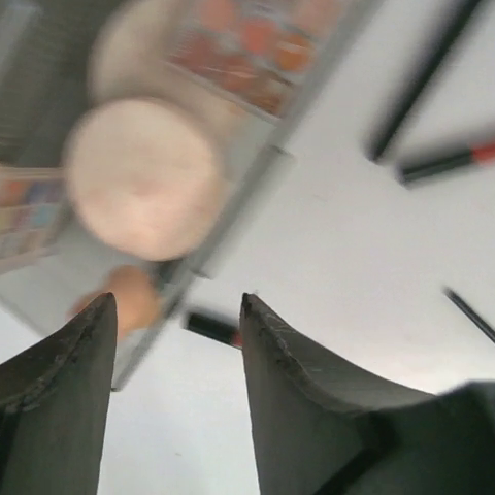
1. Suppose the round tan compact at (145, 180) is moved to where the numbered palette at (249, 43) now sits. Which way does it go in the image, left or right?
right
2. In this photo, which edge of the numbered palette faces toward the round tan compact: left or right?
left
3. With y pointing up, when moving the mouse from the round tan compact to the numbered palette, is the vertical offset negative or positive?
positive
